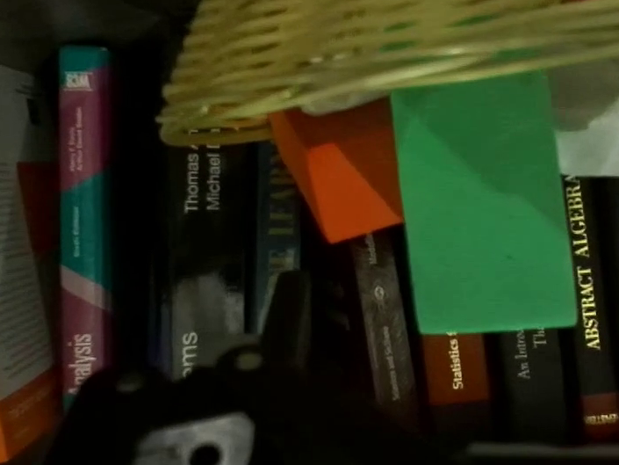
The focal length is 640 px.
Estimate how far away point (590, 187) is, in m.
0.284
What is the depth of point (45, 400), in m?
0.303
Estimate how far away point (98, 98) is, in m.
0.302
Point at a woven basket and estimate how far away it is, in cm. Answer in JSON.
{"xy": [363, 0], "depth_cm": 13.9}
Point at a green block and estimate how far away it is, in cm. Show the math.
Location: (476, 141)
Opposite edges: (404, 216), (562, 197)
Size in the image = sqrt((562 - 404)^2 + (216 - 197)^2) = 159 px
True size: about 3.7 cm
Depth = focal length * true size / size in the image = 640 * 3.7 / 159 = 14.9 cm
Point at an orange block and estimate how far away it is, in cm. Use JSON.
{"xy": [335, 145], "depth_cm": 18.7}
